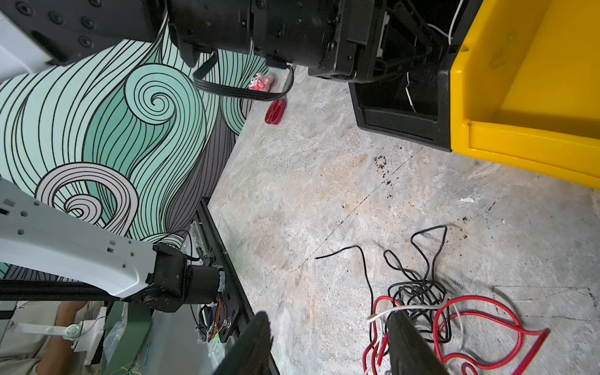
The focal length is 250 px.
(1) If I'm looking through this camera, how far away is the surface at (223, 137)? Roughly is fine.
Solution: 724 mm
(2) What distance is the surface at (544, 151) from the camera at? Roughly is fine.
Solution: 144 mm
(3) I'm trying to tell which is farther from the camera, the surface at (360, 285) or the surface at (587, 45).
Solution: the surface at (360, 285)
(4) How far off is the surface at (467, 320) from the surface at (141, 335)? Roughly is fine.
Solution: 855 mm
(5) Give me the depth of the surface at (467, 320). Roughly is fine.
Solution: 186 mm
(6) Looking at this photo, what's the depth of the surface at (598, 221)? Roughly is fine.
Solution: 142 mm
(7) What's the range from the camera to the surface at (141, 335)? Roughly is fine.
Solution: 757 mm
